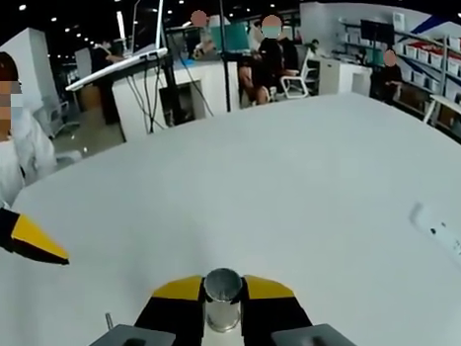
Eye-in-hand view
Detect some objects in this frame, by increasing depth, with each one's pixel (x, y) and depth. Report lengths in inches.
1. white chair: [73, 156], 31.0 in
2. computer monitor: [236, 37], 52.4 in
3. white desk: [208, 77], 69.8 in
4. white desk: [337, 76], 96.2 in
5. white chair: [307, 75], 114.0 in
6. white chair: [61, 116], 122.1 in

